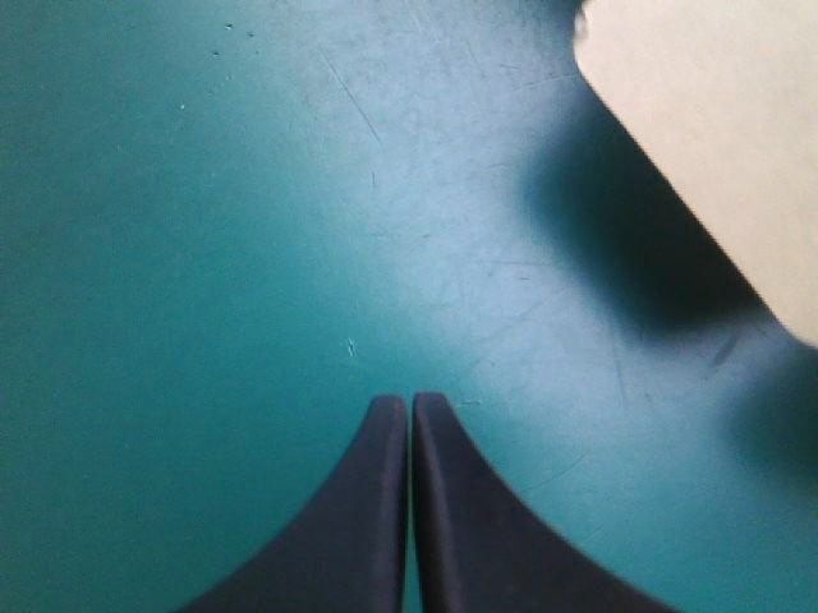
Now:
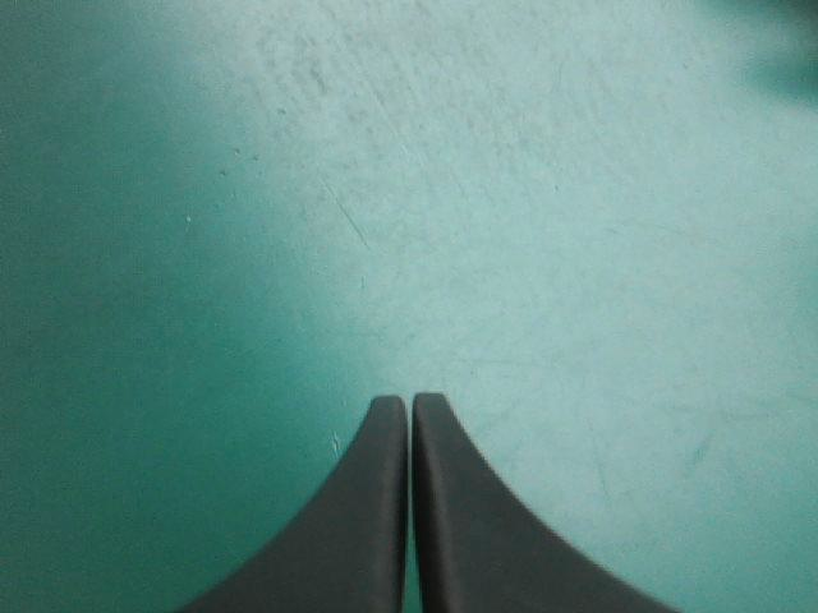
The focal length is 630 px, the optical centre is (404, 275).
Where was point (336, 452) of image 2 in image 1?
[352, 358]
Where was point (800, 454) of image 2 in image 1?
out of view
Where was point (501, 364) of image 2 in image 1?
[520, 265]
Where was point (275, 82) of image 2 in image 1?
out of view
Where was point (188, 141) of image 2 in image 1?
[174, 14]
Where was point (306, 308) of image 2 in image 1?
[313, 206]
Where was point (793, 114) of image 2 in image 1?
out of view
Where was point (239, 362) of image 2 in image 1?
[246, 262]
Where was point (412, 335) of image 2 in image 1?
[426, 234]
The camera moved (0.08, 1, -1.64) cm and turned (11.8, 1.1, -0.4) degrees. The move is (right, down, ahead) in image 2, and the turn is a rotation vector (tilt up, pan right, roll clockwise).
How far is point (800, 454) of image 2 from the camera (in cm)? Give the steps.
Match in image 1: out of view, so can't triangulate
Estimated depth ≈ 24.1 cm
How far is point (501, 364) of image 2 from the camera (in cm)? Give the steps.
Match in image 1: (520, 265)
Lens distortion: small
With the camera's turn undone = (520, 265) rotated by (-11.8, -1.1, 0.4) degrees = (509, 397)
Disparity in y = 397 - 364 = 33 px
Pixels from centre = 397 - 275 = 122 px
Depth = (focal length × move down - pixels from centre × move ahead) / disparity = (630 × 1 - 122 × (-1.64)) / 33 = (630 - (-200.08)) / 33 = 830.08 / 33 = 25.2 cm
